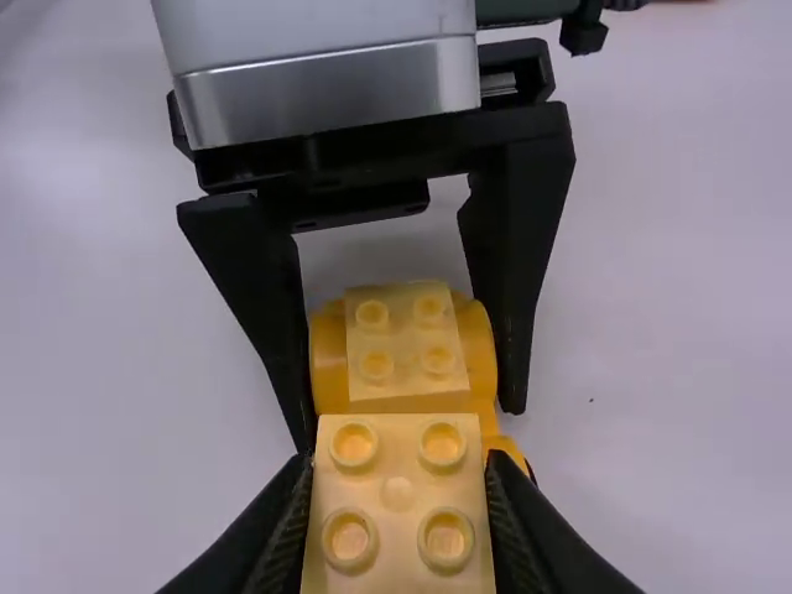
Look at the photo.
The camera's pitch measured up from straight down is 37 degrees.
